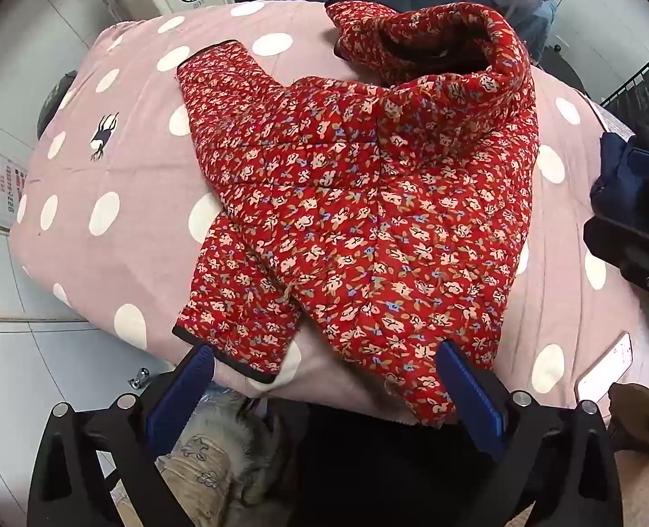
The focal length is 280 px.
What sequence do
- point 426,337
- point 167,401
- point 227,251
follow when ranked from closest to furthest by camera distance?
1. point 167,401
2. point 426,337
3. point 227,251

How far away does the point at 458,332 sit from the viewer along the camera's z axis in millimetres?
179

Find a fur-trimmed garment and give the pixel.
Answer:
(218, 446)

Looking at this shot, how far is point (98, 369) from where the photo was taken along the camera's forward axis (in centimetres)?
55.8

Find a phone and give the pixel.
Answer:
[605,370]

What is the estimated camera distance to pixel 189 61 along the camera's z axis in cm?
29.7

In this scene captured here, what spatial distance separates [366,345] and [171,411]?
0.466ft

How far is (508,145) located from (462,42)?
10.4cm

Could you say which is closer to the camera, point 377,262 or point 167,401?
point 167,401

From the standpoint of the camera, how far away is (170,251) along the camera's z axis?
28.9 centimetres

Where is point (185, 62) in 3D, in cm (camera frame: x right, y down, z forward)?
(-20.9, -30.2, 29.8)

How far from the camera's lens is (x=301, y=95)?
0.667 feet

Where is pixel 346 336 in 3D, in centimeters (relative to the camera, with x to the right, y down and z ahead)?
(1.6, 5.2, 19.3)

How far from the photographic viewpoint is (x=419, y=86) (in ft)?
0.494

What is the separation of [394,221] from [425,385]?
125 millimetres

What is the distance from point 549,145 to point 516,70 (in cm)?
31.0

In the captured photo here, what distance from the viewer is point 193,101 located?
29.6 centimetres

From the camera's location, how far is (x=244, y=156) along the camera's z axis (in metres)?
0.222

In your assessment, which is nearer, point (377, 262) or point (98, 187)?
point (377, 262)
